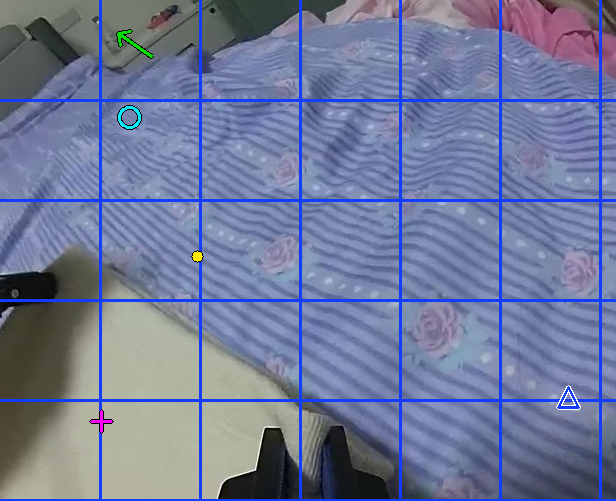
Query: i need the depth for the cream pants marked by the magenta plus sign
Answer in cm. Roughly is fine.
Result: 17 centimeters.
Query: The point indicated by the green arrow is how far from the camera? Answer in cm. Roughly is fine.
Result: 163 centimeters.
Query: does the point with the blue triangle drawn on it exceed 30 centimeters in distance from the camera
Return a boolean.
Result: False
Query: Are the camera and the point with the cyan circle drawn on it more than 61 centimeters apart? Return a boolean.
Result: False
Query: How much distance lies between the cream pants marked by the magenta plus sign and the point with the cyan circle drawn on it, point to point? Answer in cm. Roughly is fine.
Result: 37 centimeters.
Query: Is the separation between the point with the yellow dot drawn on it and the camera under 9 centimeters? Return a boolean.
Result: False
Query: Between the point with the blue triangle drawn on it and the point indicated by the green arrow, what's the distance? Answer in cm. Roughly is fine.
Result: 204 centimeters.
